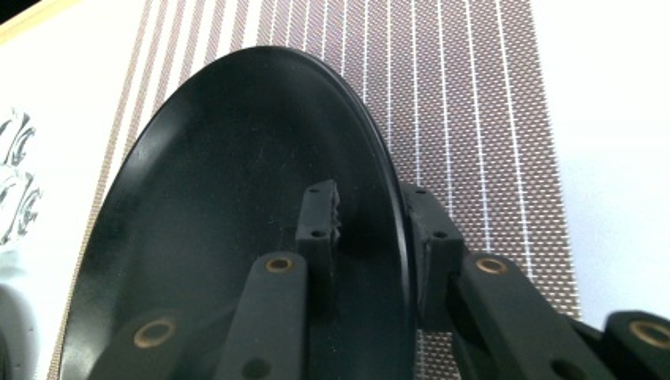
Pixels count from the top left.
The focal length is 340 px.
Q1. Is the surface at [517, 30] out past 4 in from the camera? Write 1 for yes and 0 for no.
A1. 1

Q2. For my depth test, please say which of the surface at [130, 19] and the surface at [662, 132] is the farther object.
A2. the surface at [130, 19]

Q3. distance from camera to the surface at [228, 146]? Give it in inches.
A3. about 7.4 in

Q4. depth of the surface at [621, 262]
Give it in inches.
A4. about 4.3 in

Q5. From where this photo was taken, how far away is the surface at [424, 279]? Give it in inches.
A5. about 3.1 in

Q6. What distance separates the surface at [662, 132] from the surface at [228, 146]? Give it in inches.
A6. about 7.2 in

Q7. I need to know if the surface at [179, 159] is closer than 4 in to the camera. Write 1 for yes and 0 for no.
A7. 0

